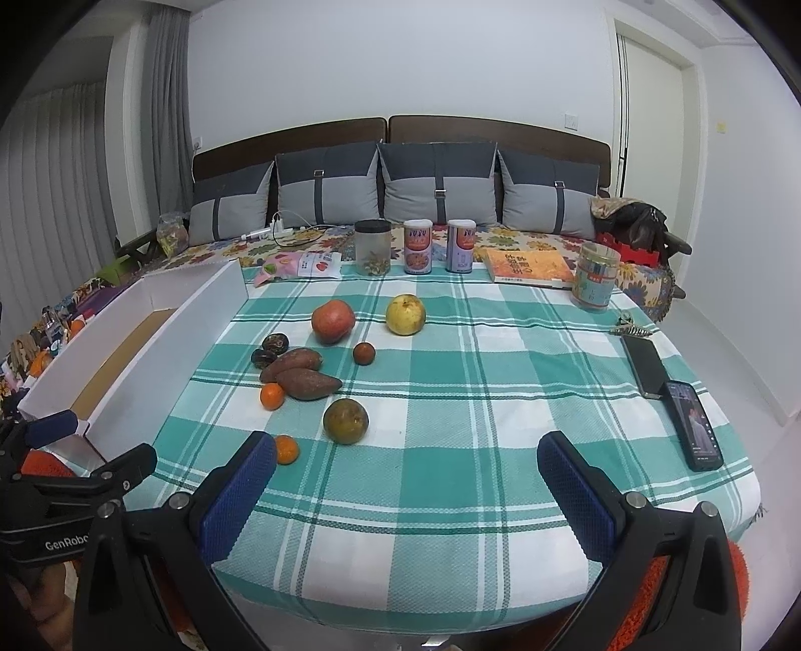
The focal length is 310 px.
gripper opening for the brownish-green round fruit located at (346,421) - 1.8 in
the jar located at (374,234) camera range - 25.3 in
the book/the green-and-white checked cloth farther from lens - The book
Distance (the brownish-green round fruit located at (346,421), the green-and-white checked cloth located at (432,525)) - 5.2 in
